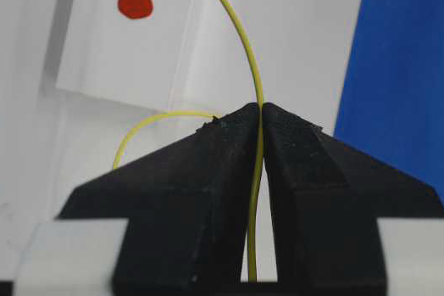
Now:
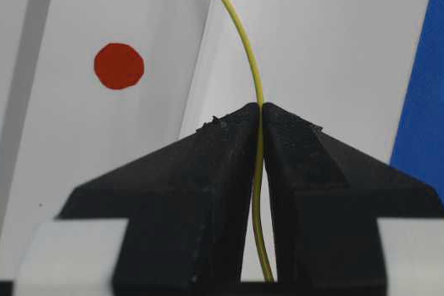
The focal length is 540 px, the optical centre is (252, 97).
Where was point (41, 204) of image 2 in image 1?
out of view
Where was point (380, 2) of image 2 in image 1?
out of view
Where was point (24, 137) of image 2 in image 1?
out of view
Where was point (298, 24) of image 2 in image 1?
out of view
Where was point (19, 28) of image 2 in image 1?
out of view
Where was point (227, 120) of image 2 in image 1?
on the gripper
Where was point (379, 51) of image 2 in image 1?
out of view
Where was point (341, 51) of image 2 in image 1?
out of view
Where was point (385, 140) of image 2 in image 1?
out of view
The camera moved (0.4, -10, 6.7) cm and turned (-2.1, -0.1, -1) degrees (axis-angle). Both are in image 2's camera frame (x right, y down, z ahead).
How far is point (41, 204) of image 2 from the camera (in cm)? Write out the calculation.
In image 1: out of view, so can't triangulate
Depth ≈ 18.8 cm
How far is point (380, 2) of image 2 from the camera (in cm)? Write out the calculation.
In image 1: out of view, so can't triangulate
Depth ≈ 22.1 cm
